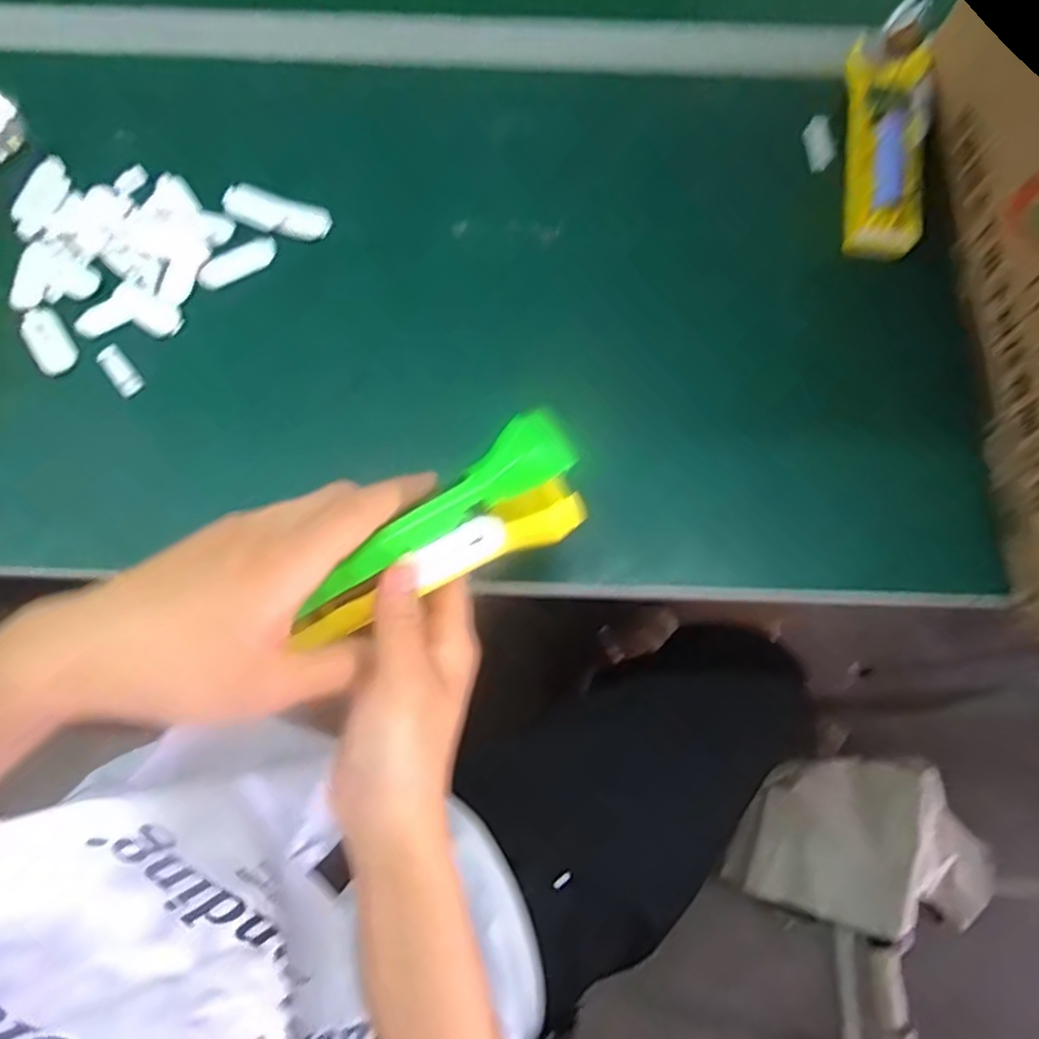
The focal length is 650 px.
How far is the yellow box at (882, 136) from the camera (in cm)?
44.8
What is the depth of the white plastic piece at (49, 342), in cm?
41.8
